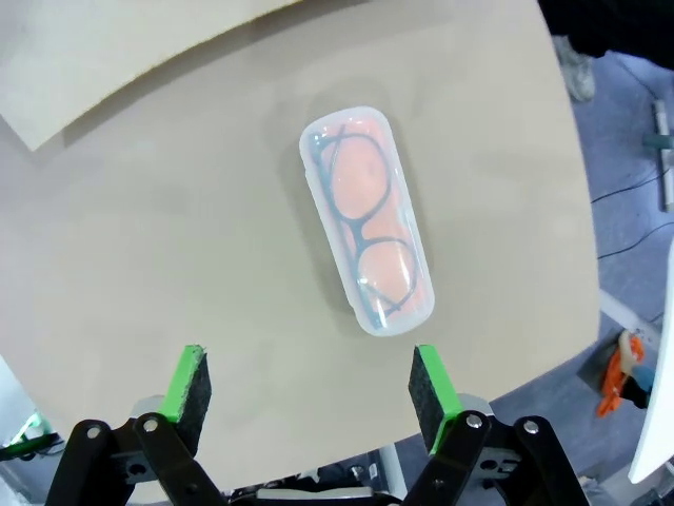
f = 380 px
the pink case seen at 367,220 range from camera: 27.0 cm
the surface at 364,202 depth value: 26.5 cm
the surface at 220,445 → the surface at 209,226 length: 22.1 cm
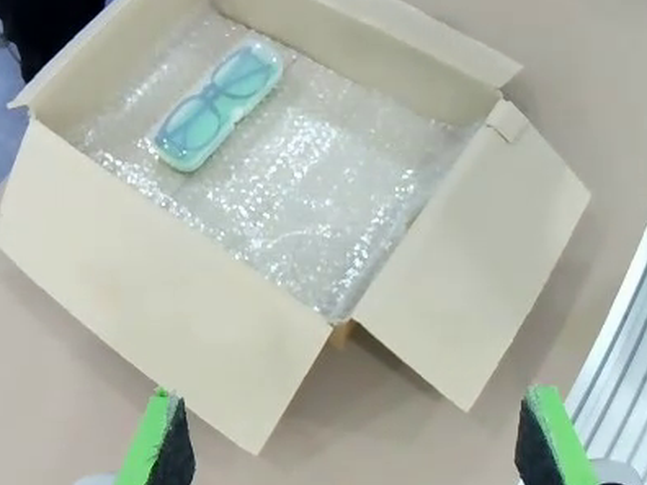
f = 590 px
the box seen at 152,301 range from camera: 46.3 cm
the surface at 188,77 depth value: 61.4 cm
the surface at 334,67 → the box seen at 152,301 length: 31.4 cm
